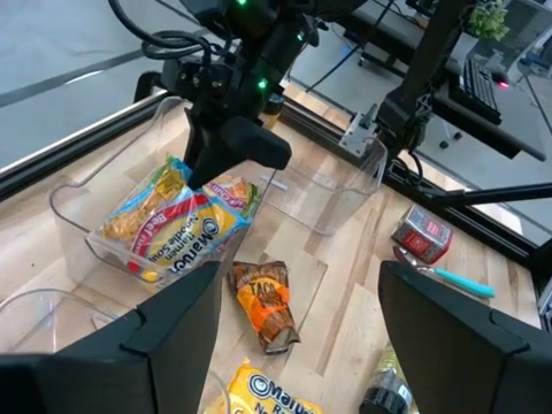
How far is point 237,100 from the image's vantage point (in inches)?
14.43

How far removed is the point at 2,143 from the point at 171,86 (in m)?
1.578

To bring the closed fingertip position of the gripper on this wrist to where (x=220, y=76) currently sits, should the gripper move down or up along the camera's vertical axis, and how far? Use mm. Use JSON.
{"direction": "up", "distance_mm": 143}

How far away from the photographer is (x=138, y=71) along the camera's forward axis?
2256 mm

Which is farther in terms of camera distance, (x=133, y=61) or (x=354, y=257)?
(x=133, y=61)

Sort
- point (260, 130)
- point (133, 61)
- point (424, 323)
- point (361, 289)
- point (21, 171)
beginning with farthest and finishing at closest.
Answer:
point (133, 61), point (361, 289), point (21, 171), point (260, 130), point (424, 323)

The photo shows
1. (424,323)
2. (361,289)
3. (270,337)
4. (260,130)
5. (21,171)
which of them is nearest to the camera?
(424,323)

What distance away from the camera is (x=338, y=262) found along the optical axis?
0.538 metres

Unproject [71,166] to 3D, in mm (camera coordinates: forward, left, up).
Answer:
(476, 264, 53)

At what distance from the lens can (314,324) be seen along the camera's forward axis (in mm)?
450

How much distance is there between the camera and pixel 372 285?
0.532 m

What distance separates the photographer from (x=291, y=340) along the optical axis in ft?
1.307

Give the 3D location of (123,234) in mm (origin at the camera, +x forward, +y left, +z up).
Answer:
(382, 158, -28)

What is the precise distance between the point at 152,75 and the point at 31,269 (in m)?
0.395

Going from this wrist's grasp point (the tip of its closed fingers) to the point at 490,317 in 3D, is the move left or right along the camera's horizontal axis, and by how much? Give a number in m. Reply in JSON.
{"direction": "right", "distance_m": 0.032}

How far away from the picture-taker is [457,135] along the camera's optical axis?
3304 mm

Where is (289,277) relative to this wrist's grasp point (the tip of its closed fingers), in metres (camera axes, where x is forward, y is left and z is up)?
(0.376, -0.009, -0.072)

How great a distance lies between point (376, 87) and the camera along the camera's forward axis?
11.126 ft

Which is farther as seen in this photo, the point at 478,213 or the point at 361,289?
the point at 478,213

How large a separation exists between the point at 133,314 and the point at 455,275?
62.6 cm

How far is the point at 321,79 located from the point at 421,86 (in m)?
2.588

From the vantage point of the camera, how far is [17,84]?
5.933 feet

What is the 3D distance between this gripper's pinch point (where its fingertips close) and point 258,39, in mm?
299

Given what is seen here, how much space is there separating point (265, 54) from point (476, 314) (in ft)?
1.110

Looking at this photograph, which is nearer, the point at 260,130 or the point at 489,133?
the point at 260,130

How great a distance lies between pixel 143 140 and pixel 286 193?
23.6 centimetres

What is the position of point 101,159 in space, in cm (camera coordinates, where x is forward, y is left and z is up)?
(50.5, 23.8, 6.5)
